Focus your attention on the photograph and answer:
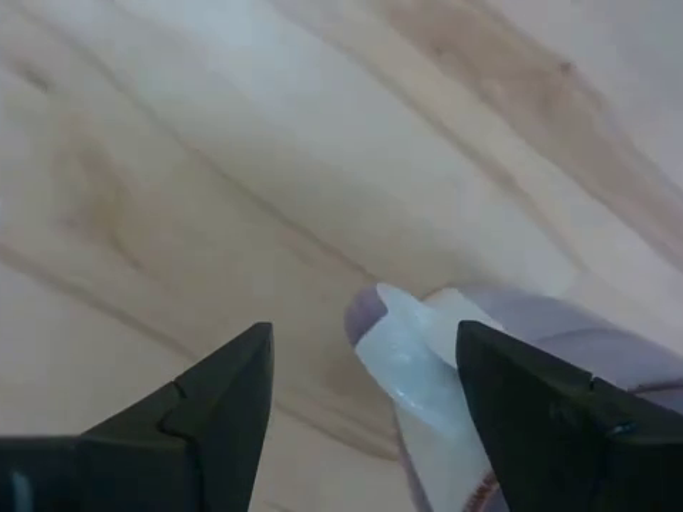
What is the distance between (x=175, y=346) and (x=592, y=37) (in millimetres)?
204

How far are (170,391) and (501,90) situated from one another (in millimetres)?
165

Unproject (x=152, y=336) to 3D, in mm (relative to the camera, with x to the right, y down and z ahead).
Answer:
(-77, 33, 185)

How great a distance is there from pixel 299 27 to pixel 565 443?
0.498 feet

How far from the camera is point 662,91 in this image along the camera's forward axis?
0.623 ft

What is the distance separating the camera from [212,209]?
0.575ft

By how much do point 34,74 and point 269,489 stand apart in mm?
196

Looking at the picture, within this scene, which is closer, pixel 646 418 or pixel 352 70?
pixel 646 418

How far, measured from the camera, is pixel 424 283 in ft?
0.645

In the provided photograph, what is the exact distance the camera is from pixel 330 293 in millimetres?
192

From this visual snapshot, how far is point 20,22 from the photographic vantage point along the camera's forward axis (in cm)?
14.9

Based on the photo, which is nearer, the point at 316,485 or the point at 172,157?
the point at 172,157

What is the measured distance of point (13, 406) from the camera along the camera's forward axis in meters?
0.183

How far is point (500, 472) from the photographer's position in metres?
0.088

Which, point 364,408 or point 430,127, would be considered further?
point 364,408

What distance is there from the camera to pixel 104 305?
0.178m

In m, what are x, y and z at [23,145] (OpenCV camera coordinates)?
(-0.114, -0.039, 0.159)

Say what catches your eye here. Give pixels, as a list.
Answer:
- handle (410,360)
